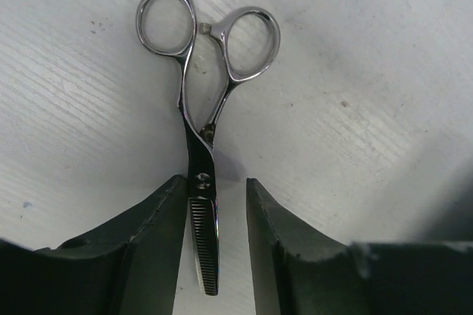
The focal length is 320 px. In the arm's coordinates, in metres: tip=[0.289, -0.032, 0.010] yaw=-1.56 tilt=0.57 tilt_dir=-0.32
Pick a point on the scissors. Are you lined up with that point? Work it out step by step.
Scissors: at (200, 138)
Going straight down, the gripper lands at: (214, 183)
Offset right in the image ≈ -0.007 m
Offset up in the image ≈ 0.022 m
Image right, in the arm's axes = (cos(yaw), sin(yaw)) = (cos(-1.56), sin(-1.56)) = (0.011, -1.000)
Image up, in the arm's axes = (-sin(yaw), cos(yaw)) = (1.000, 0.011)
Move = offset right × image right + offset up × image up = -0.007 × (0.011, -1.000) + 0.022 × (1.000, 0.011) = (0.022, 0.007) m
New position = tip + move = (0.289, -0.032) + (0.022, 0.007) = (0.311, -0.025) m
Length of the move = √(0.022² + 0.007²) = 0.023 m
Lined up (within 0.02 m)? 0.023 ≥ 0.02, so no
